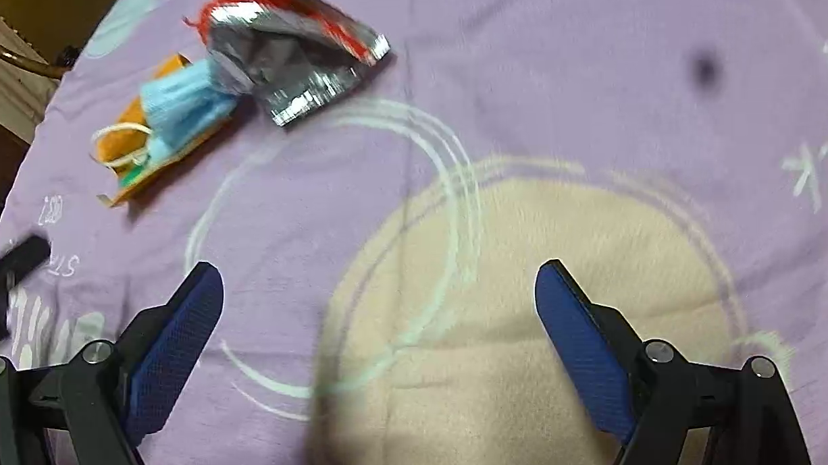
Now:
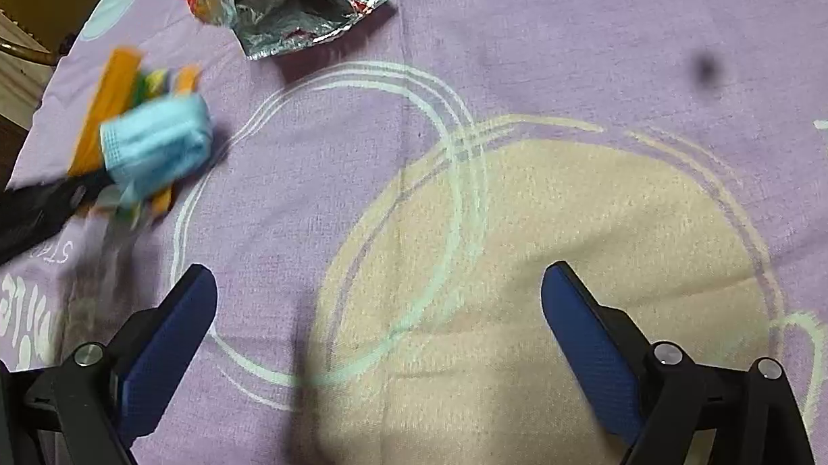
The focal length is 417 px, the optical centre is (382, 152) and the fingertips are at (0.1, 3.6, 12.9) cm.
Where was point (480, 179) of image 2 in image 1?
[474, 212]
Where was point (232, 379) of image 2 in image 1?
[242, 390]
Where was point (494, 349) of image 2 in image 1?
[485, 362]
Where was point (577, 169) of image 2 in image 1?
[561, 205]
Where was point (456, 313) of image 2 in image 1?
[452, 331]
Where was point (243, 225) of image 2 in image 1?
[253, 249]
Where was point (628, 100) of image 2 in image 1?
[609, 143]
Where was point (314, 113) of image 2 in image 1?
[322, 148]
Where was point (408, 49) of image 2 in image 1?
[411, 92]
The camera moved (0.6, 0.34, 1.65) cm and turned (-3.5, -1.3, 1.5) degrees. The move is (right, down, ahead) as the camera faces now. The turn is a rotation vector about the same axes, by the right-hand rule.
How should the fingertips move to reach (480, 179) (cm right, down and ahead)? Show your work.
In image 1: (474, 212)
Lens distortion: small
With the camera's turn undone = (474, 212) rotated by (3.5, 1.3, -1.5) degrees = (485, 184)
Disparity in x = 485 - 480 = 5 px, too small to triangulate
Estimated depth ≈ 13.8 cm
Right of the camera = (x - centre x) × depth / focal length = (480 - 382) × 13.8 / 417 = 3.2 cm
Down from the camera = (y - centre y) × depth / focal length = (179 - 152) × 13.8 / 417 = 0.9 cm
Offset = (right, down, depth) - fingertips = (3.2, 0.9, 13.8) - (0.1, 3.6, 12.9) = (3.1, -2.7, 0.9) cm
If I closed now, would that point be between the fingertips? no
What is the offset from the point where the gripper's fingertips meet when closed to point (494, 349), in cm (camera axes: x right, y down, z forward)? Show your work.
In image 1: (485, 362)
Lens distortion: too large to triangulate
Estimated depth ≈ 10.9 cm
Right of the camera ≈ 3.3 cm
Down from the camera ≈ 5.7 cm
Offset = (right, down, depth) - fingertips = (3.3, 5.7, 10.9) - (0.1, 3.6, 12.9) = (3.2, 2.1, -2.0) cm
If I closed now, would that point be between the fingertips? maybe
